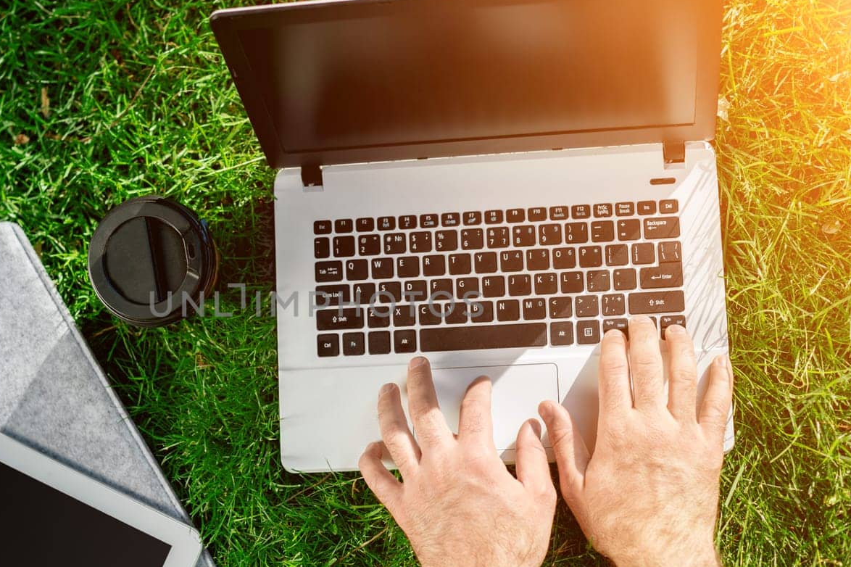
Q: I'm checking: the laptop keyboard further than 0.58 metres from the camera?
A: yes
Q: What's the camera's distance to the disposable coffee cup at pixel [151, 261]?
A: approximately 0.822 metres
Q: If I'm looking through this camera, how far away is the laptop at pixel [480, 192]?
A: approximately 0.784 metres
Q: How much distance separates the camera from the laptop lid?
A: approximately 0.686 metres
Q: 1 metre: is the black keyboard key at pixel [483, 337] farther than that from the camera?
A: no
Q: Does the surface at [587, 311] lie beyond 0.6 metres of the camera?
A: yes
